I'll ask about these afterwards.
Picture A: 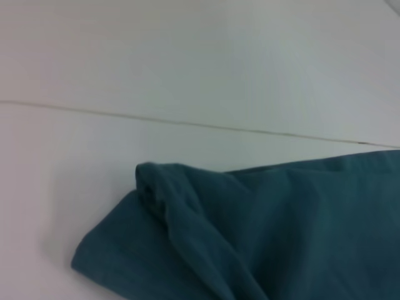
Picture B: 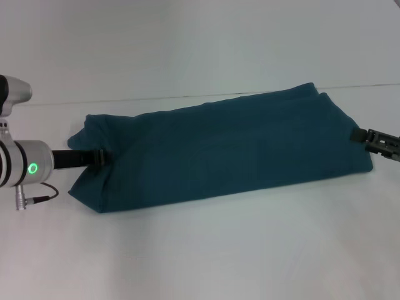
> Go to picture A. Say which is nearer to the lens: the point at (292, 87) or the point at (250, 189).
Going with the point at (250, 189).
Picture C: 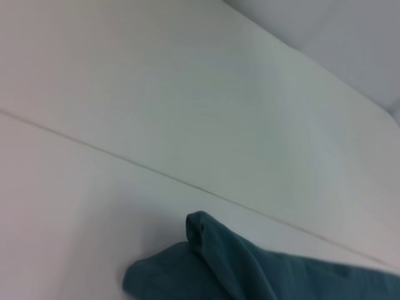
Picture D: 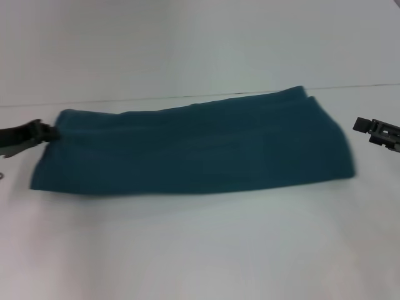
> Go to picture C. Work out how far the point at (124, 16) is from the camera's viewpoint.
Roughly 20.0 inches from the viewpoint.
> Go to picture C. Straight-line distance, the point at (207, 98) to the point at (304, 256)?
Around 9.0 inches.
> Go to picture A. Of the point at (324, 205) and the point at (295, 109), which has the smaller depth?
The point at (324, 205) is nearer.
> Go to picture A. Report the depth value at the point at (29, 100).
Depth: 11.2 inches.
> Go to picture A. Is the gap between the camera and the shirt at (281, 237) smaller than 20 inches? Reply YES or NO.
YES.
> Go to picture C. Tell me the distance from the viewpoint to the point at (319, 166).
Estimated at 22.6 inches.
